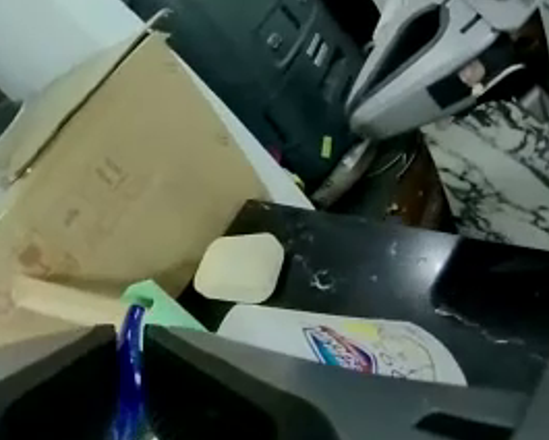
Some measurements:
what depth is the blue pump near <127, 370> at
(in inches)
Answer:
It's roughly 3.9 inches from the lens.
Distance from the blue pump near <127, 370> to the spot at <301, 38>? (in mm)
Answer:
About 980 millimetres, straight-line.
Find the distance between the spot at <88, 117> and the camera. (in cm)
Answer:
25.7 centimetres, roughly.
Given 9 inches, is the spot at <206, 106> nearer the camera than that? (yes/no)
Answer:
No
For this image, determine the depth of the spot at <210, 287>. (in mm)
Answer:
Estimated at 365 millimetres.
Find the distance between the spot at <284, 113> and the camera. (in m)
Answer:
It's 0.911 metres away.
